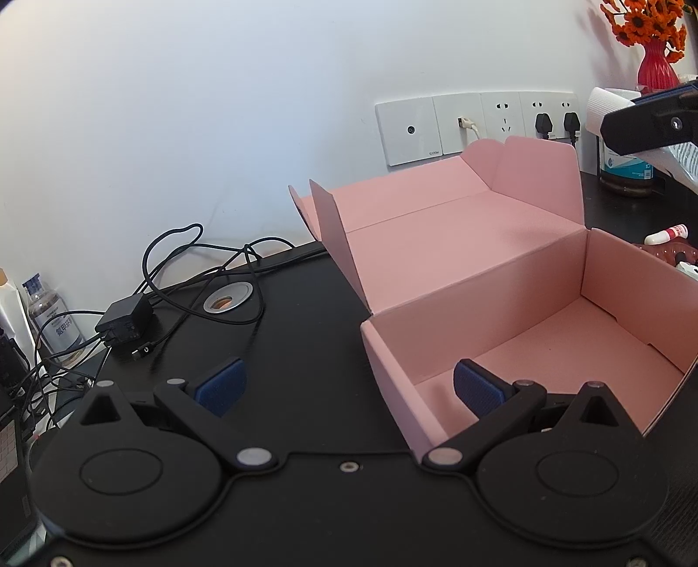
From the camera, how far is the surface at (317, 326)? Use cm. Roughly is fine.
Answer: 26 centimeters
How far does the camera sit from the surface at (92, 434)? Use cm. Roughly is fine.
Answer: 5 centimeters
What's the as-the-crow-flies distance from the surface at (317, 326) to the surface at (98, 182)? Use cm. Roughly is fine.
Answer: 37 centimeters
distance from camera to the surface at (248, 147)? Use cm. Roughly is fine.
Answer: 38 centimeters
Tell me: the surface at (98, 182) or the surface at (355, 239), which is nearer the camera?
Answer: the surface at (355, 239)
